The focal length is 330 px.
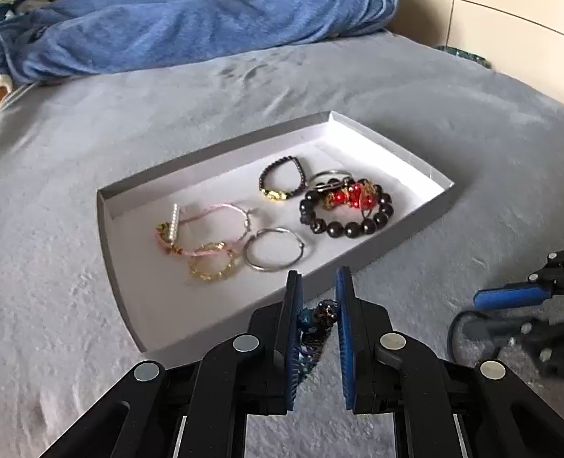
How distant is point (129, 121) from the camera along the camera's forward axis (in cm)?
47.1

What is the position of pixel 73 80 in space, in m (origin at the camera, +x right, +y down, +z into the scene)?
(-0.597, -0.389, 0.701)

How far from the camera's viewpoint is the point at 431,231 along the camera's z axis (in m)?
0.276

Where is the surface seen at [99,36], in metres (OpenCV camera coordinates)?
(-0.534, -0.516, 0.693)

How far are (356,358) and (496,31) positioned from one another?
5.121 feet

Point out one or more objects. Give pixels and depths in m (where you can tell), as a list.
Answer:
- white tray (267,284)
- small dark bead bracelet (283,178)
- gold chain bracelet (211,269)
- blue blanket (215,3): 0.770 m
- silver ring bangle (276,250)
- pink cord bracelet (209,221)

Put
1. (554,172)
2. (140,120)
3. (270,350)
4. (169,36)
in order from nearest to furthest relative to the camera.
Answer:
(270,350)
(554,172)
(140,120)
(169,36)

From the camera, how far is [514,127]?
43.9 cm

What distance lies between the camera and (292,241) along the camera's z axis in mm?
274

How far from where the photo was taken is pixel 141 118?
1.566 ft

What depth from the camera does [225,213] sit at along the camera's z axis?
303 millimetres

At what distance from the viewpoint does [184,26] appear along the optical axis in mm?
757

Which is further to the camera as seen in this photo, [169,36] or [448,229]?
[169,36]

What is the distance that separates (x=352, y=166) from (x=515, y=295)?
22.2 centimetres

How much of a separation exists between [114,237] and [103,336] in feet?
0.327

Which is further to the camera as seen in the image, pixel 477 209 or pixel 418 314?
pixel 477 209

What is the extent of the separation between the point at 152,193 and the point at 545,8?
57.55 inches

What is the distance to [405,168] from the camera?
0.318 m
